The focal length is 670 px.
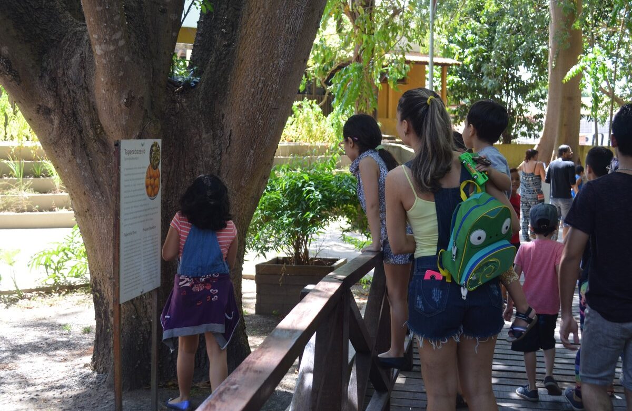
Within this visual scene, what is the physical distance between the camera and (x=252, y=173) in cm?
527

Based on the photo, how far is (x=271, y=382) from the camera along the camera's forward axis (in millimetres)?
1979

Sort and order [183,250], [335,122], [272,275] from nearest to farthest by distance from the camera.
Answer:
[183,250] < [272,275] < [335,122]

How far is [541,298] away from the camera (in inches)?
182

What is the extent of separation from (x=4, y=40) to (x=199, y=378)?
2889 millimetres

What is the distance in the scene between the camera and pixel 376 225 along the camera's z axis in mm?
4199

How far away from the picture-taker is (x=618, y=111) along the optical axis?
134 inches

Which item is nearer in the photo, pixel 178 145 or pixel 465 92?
pixel 178 145

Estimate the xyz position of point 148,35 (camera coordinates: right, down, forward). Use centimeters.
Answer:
(-123, -125, 494)

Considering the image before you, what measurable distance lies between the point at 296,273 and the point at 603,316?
4.70 m

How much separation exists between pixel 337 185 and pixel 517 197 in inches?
79.3

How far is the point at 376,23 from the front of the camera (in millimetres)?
11773

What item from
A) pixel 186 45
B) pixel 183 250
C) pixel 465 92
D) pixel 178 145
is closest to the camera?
pixel 183 250

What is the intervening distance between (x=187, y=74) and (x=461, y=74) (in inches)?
1011

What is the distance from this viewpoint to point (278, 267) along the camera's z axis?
7.70m

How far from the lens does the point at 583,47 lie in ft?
70.1

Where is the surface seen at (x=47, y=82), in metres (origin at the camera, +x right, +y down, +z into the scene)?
(-1.92, -0.88, 4.81)

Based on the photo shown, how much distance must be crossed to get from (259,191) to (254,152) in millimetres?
410

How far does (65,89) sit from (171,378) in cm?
235

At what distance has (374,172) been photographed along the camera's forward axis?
4281 millimetres

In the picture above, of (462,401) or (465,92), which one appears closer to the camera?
(462,401)

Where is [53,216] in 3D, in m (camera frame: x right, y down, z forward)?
(-5.23, 0.22, 13.43)

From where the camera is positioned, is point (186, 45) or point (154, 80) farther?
point (186, 45)
